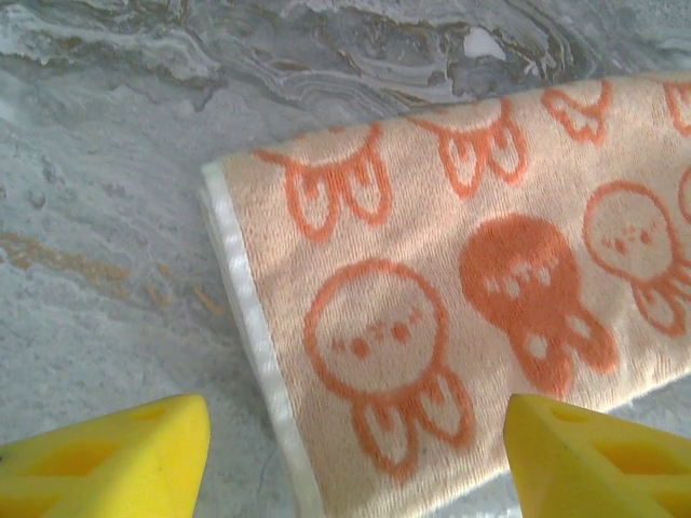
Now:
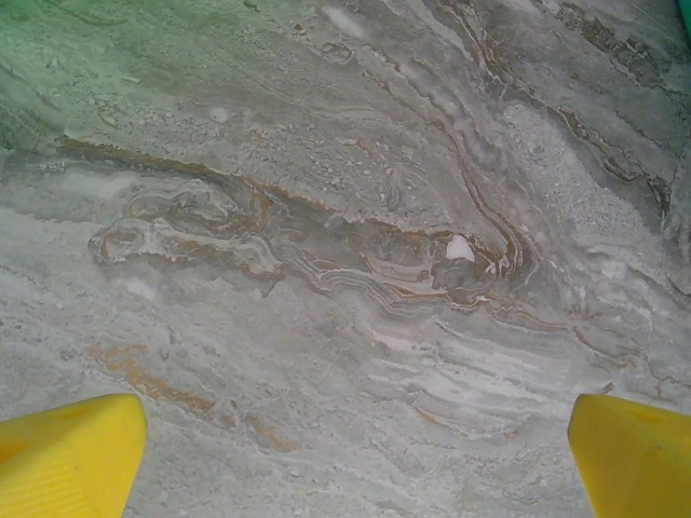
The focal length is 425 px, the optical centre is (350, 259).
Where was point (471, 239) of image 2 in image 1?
[496, 32]
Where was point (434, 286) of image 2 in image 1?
[455, 92]
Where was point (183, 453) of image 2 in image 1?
[79, 354]
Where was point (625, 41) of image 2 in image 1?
out of view
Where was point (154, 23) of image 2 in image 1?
out of view
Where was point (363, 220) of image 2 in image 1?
[336, 9]
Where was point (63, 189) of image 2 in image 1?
out of view
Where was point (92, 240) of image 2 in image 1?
out of view
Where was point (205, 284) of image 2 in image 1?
[100, 95]
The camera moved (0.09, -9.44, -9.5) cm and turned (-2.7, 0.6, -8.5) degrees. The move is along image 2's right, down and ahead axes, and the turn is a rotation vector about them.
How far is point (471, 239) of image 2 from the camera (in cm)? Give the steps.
In image 1: (496, 32)
Lens distortion: small
With the camera's turn undone = (496, 32) rotated by (2.7, -0.6, 8.5) degrees = (529, 31)
Shift in y = 31 - 239 = -208 px
Pixels from centre = 31 - 259 = -228 px
Depth = (focal length · move down - pixels from centre · move ahead) / shift = (425 · (-9.44) - (-228) · (-9.5)) / (-208) = (-4012 - 2166) / (-208) = -6178 / (-208) = 29.7 cm
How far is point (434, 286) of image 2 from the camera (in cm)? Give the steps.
In image 1: (455, 92)
Lens distortion: small
With the camera's turn undone = (455, 92) rotated by (2.7, -0.6, 8.5) degrees = (478, 86)
Shift in y = 86 - 286 = -200 px
Pixels from centre = 86 - 259 = -173 px
Depth = (focal length · move down - pixels from centre · move ahead) / shift = (425 · (-9.44) - (-173) · (-9.5)) / (-200) = (-4012 - 1643.5) / (-200) = -5655.5 / (-200) = 28.3 cm
